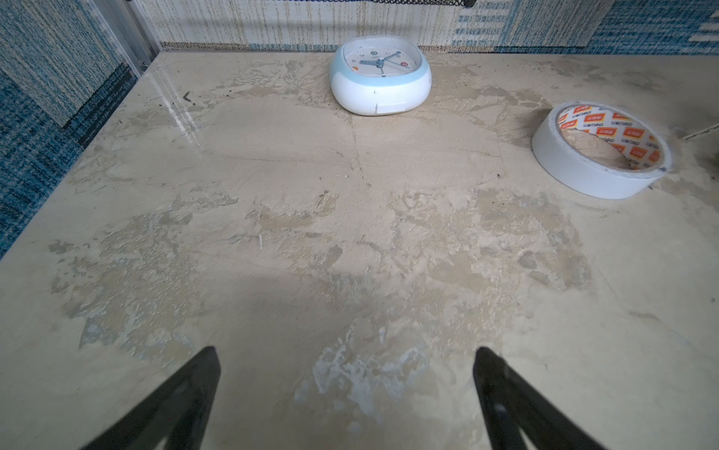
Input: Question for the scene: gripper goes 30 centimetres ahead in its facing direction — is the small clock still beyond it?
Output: no
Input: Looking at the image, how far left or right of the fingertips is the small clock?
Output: right by 3.2 centimetres
